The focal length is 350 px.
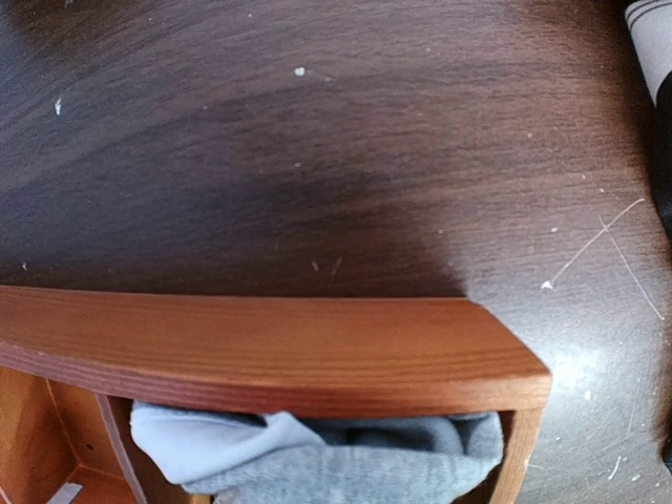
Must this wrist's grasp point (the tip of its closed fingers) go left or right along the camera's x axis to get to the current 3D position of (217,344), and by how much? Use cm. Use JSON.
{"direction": "left", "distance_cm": 2.8}

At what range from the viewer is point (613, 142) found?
90 mm

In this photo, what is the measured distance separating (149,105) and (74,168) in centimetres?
3.7

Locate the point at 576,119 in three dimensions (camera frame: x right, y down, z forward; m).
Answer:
(0.073, -0.045, 0.089)

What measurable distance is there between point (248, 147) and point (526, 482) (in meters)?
0.17

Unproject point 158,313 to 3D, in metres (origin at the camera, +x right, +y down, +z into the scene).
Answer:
(-0.052, 0.014, 0.088)

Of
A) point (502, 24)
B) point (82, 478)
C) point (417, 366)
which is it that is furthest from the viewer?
point (82, 478)

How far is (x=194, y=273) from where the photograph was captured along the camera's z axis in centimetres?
10.2

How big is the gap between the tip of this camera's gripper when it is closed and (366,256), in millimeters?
54

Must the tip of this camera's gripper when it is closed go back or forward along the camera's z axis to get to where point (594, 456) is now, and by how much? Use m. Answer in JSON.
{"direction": "forward", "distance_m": 0.023}

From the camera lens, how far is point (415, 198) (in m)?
0.10

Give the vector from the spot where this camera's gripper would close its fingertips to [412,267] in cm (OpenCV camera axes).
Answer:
(1.8, -5.1, 0.7)

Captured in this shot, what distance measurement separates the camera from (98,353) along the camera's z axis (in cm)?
6.2

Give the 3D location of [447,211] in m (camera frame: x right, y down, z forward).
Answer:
(0.029, -0.014, 0.097)

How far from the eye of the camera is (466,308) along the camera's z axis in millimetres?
94

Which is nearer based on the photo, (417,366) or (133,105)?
(417,366)

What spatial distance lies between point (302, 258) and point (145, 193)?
0.178ft

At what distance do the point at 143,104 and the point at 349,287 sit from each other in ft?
0.28

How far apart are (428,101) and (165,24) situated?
0.09 metres

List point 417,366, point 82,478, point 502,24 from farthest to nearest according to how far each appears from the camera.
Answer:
point 82,478 → point 502,24 → point 417,366

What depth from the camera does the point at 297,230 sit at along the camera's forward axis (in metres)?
0.10

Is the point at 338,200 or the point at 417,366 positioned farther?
the point at 338,200

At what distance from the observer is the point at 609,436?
0.11m

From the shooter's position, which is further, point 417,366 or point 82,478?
point 82,478

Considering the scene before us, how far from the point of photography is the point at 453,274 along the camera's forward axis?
0.329 feet

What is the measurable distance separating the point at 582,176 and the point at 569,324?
0.163 ft

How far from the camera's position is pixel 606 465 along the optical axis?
0.389 ft
